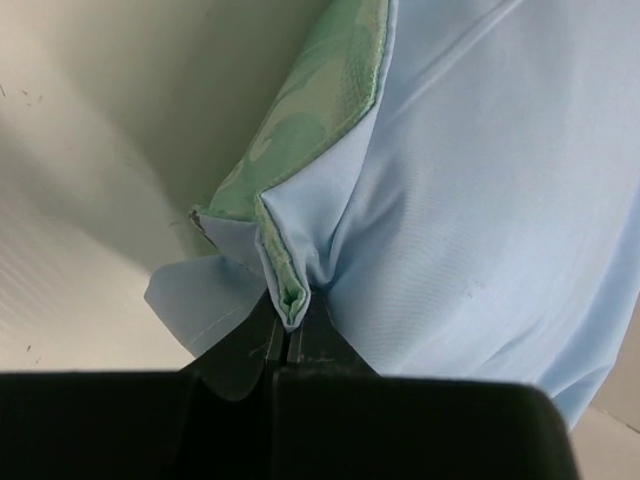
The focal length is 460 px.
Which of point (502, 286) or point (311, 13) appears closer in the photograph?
point (502, 286)

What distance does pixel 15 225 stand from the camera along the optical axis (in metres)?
0.198

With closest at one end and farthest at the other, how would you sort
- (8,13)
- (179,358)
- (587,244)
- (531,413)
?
(531,413) → (8,13) → (587,244) → (179,358)

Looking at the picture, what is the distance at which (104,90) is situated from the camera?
0.655 ft

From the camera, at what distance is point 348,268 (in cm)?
16.2

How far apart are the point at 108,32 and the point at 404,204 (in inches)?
5.57

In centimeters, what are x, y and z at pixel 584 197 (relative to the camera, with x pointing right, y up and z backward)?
(13.1, 2.1, -23.1)

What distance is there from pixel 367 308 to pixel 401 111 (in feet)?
0.254

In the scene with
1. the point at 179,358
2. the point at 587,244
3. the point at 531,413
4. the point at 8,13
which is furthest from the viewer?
the point at 179,358

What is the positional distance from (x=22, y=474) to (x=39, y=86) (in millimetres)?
193

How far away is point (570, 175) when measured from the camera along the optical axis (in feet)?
0.731

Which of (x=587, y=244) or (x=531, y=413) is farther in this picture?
(x=587, y=244)

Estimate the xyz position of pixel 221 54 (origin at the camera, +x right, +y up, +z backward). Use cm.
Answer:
(-5.1, 9.5, -23.6)

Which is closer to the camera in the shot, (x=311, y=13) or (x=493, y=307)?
(x=493, y=307)

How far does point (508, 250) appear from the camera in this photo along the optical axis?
0.201 m

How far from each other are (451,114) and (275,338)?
0.433ft

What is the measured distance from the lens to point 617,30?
231 millimetres

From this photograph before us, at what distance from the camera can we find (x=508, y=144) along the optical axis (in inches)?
7.94

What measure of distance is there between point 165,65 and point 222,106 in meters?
0.043

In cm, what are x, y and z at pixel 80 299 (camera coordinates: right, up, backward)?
(-12.8, -3.2, -24.2)

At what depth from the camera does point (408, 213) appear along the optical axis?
0.172 meters

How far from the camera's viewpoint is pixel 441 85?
0.618 feet

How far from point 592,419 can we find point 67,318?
3.458 feet
